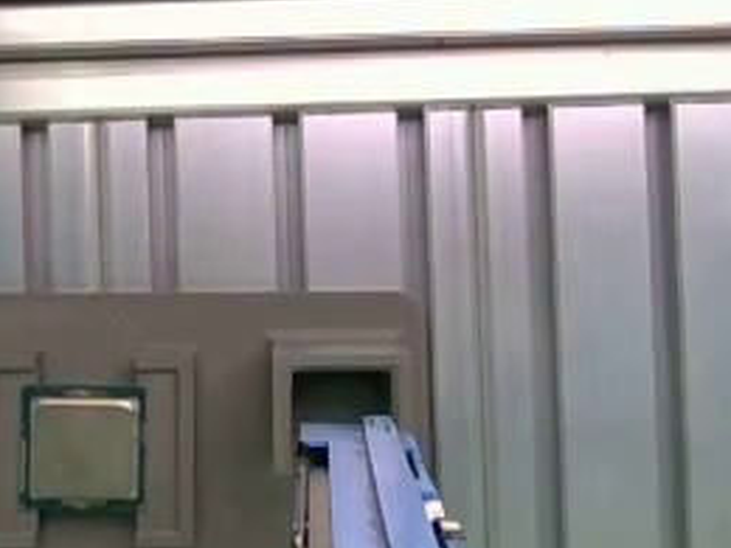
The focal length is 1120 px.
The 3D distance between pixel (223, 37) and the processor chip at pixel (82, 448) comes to 5.2 in.
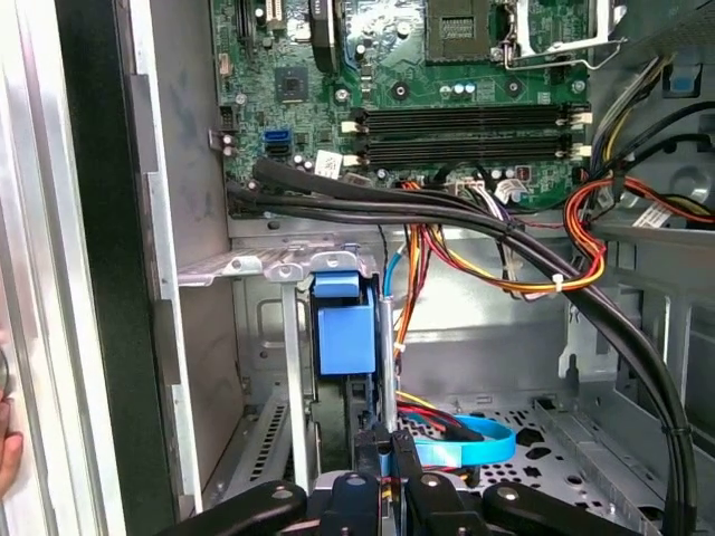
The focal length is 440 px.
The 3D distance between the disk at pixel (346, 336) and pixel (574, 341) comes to 6.9 in.
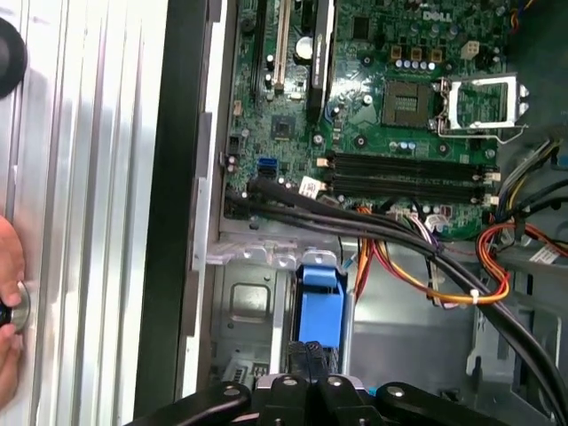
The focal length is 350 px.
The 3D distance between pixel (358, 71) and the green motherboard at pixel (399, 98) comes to 1.8 in.
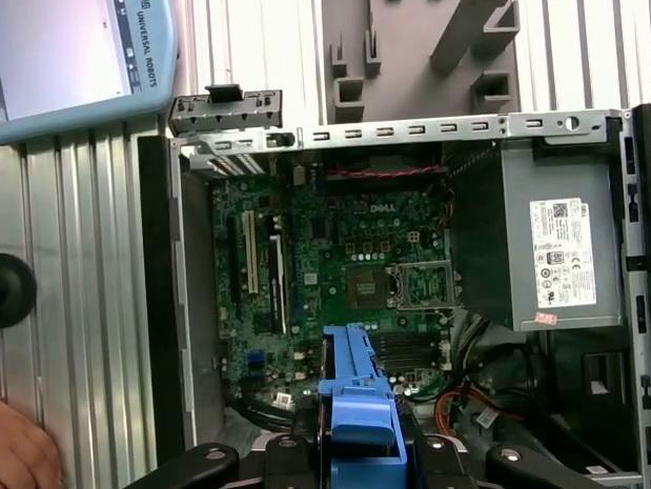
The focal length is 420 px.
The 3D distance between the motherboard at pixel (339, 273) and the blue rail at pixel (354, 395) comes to 12.2 in.
